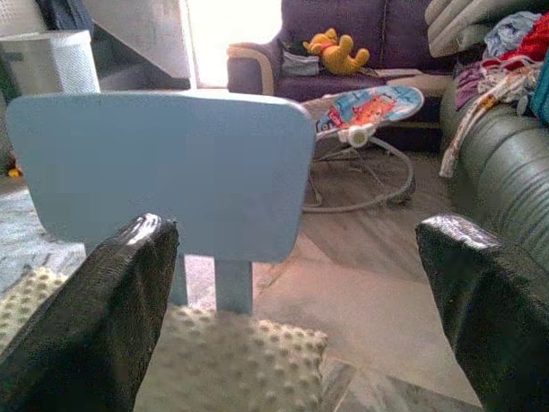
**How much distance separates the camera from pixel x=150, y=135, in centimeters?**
40.4 centimetres

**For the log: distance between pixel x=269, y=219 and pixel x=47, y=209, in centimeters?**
28.8 centimetres

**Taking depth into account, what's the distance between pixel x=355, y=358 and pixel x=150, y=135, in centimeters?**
68.8 centimetres

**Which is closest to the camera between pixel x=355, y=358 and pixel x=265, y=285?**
pixel x=355, y=358

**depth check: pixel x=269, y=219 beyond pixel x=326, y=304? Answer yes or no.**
no

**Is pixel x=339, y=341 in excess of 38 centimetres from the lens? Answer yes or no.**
yes

